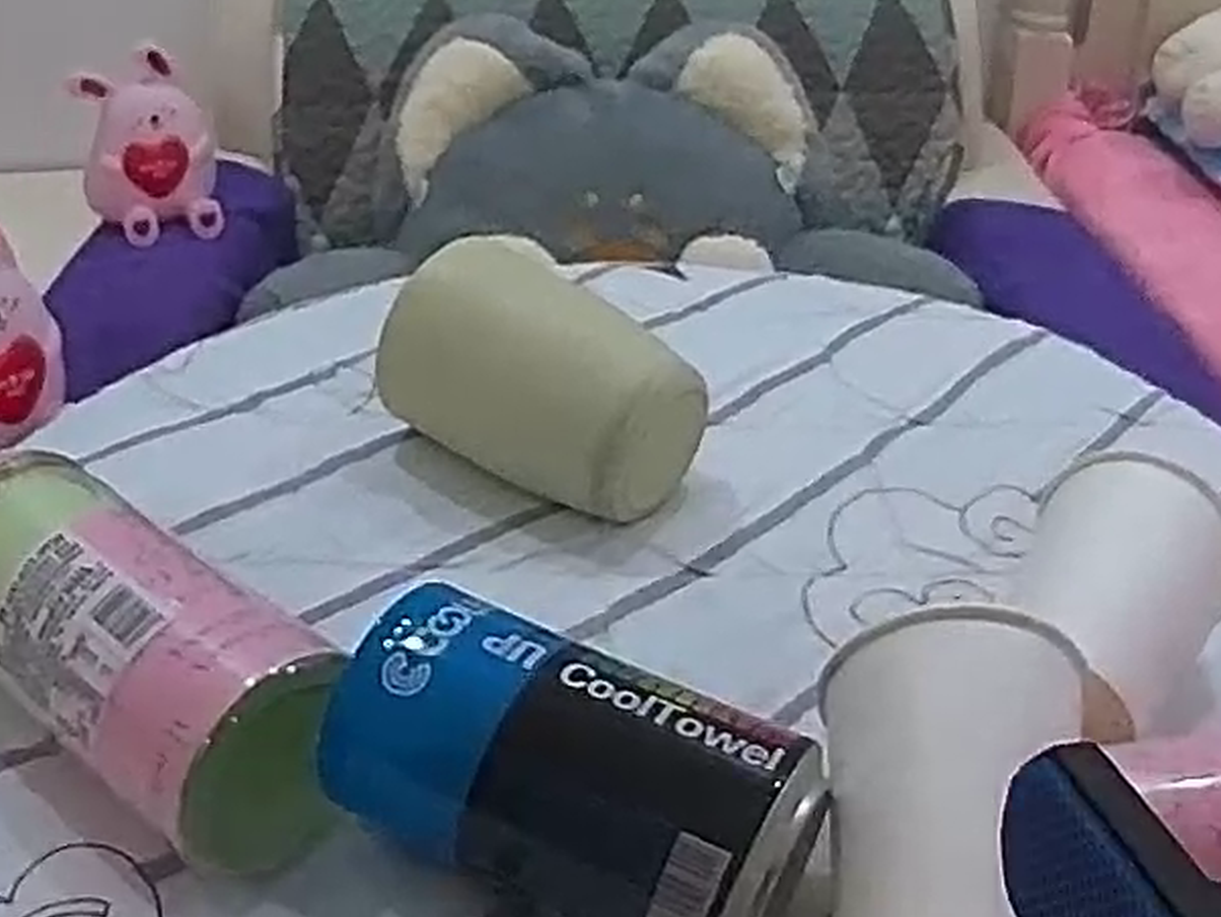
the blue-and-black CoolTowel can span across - 5.8cm
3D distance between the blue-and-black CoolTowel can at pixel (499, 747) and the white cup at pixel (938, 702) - 10.3cm
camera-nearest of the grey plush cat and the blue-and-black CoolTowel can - the blue-and-black CoolTowel can
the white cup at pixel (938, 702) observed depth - 27.4cm
